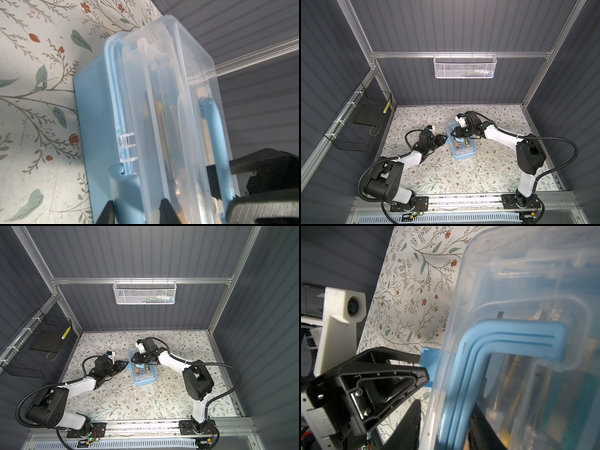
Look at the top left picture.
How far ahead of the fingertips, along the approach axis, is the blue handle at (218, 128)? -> 3.6cm in the pointing direction.
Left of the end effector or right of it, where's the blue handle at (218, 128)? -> Right.
